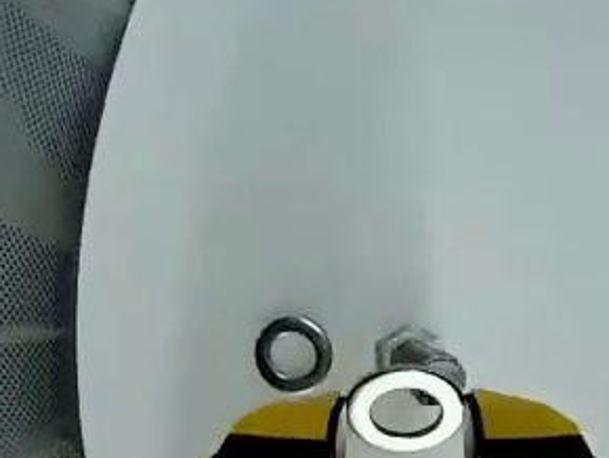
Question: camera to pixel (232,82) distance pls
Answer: Roughly 9.1 inches.

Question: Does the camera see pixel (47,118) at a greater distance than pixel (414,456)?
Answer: yes

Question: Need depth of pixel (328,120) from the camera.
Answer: 8.8 inches from the camera.

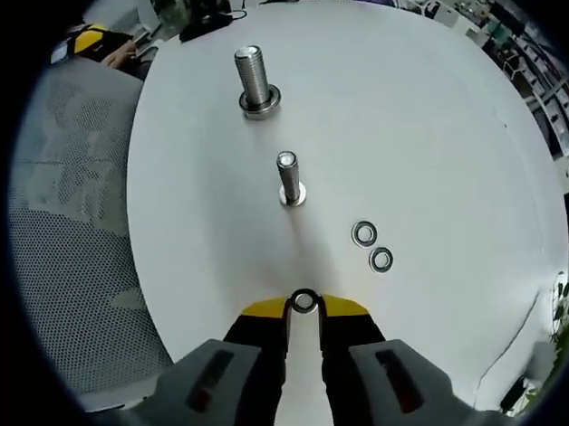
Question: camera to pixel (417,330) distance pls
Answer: Roughly 4.3 inches.

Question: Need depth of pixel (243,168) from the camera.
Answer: 5.9 inches from the camera.

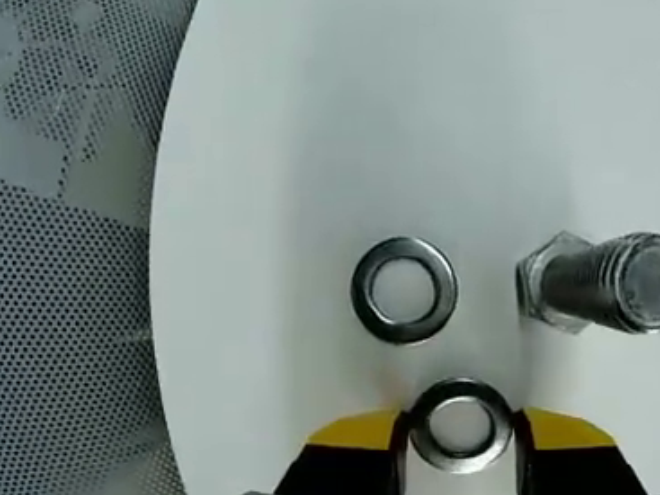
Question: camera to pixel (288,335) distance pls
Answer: Roughly 5.5 inches.

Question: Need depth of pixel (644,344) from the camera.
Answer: 3.8 inches from the camera.

